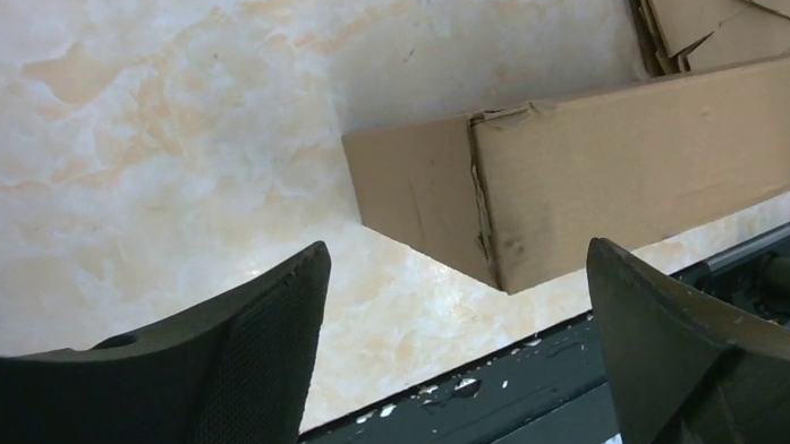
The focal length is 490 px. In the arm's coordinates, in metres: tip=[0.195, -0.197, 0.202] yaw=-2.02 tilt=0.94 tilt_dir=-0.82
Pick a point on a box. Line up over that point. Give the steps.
Box: pixel (625, 164)
Spot straight below the gripper: (333, 211)
Offset right in the image ≈ 0.070 m
Offset up in the image ≈ 0.027 m
Image right, in the arm's axes = (cos(yaw), sin(yaw)) = (cos(-2.02), sin(-2.02)) = (-0.434, -0.901)
Image up, in the arm's axes = (-sin(yaw), cos(yaw)) = (0.901, -0.434)
Move = offset right · image right + offset up · image up = 0.070 · (-0.434, -0.901) + 0.027 · (0.901, -0.434) = (-0.006, -0.075) m
Goal = tip + move = (0.195, -0.197) + (-0.006, -0.075) = (0.189, -0.272) m
Length of the move = √((-0.006)² + (-0.075)²) = 0.075 m
Already lined up (within 0.02 m)? 0.075 ≥ 0.02, so no
